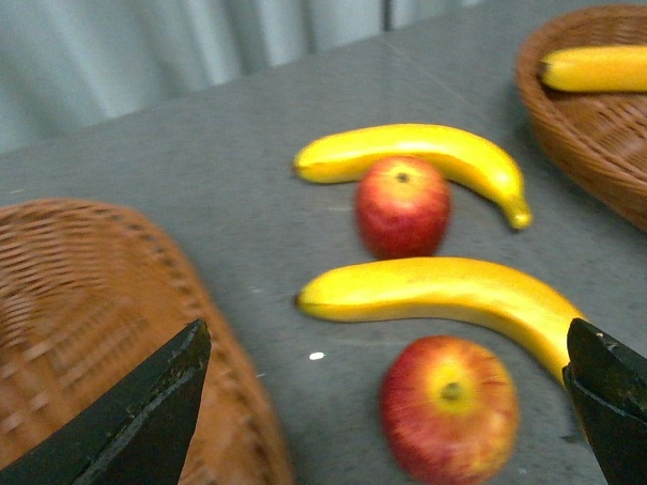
Operator: Someone ordered these by distance from the lens, farthest first: the banana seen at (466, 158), then the red apple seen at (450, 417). Is that correct or wrong? Return JSON.
Robot: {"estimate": "correct"}
Operator: In the camera image, does the banana fail to be on the gripper's right? Return JSON.
Robot: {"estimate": "no"}
Operator: Which would a lidar pulse from the camera bounce back from sooner: the red apple or the banana? Return JSON.
Robot: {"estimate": "the red apple"}
